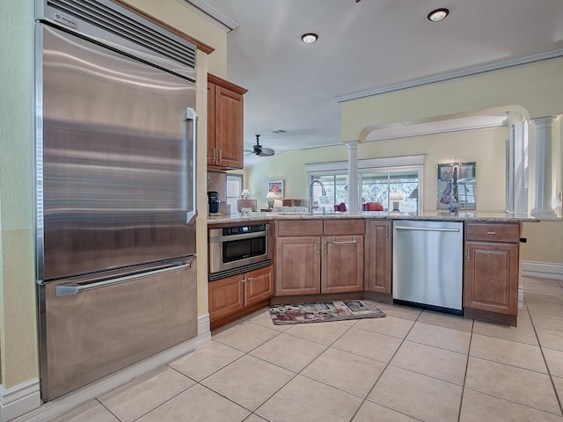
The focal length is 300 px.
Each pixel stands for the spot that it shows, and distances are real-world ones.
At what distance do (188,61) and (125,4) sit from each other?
49 centimetres

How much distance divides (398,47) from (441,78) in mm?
913

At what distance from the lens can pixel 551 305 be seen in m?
3.16

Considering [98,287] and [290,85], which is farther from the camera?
[290,85]

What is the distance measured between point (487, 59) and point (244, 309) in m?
3.61

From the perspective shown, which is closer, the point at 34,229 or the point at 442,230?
the point at 34,229

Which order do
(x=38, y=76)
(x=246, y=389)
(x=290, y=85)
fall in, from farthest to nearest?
1. (x=290, y=85)
2. (x=246, y=389)
3. (x=38, y=76)

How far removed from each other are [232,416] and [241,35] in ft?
9.86

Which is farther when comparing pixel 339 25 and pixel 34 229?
pixel 339 25

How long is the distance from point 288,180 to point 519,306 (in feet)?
22.8

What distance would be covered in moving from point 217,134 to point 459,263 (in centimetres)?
258

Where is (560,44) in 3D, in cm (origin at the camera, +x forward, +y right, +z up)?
(287, 271, 162)

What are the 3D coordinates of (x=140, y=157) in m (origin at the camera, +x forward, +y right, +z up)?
(1.81, -0.86, 0.33)

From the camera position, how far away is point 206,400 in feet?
5.32

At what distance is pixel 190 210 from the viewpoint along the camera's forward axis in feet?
6.77

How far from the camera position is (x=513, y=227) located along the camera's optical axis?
2.57m

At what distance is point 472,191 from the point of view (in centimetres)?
600

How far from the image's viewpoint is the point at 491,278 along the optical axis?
2.67 meters

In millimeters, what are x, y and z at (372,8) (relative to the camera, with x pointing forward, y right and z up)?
(2379, 732, 1631)

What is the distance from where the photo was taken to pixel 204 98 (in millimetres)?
2297

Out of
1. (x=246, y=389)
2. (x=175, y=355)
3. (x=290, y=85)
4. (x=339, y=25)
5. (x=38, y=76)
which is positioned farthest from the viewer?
(x=290, y=85)

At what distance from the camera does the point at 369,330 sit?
2.53m

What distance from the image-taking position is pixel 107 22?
1.66 metres
